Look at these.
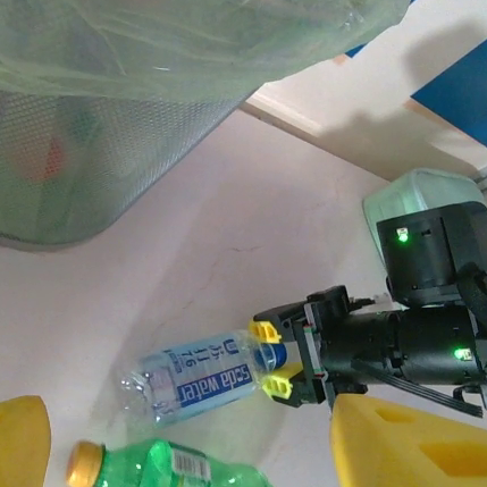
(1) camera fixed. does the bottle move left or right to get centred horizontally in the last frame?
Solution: right
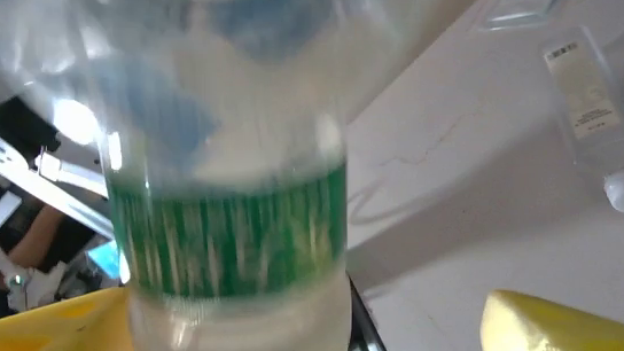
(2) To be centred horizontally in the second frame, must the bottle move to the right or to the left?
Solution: left
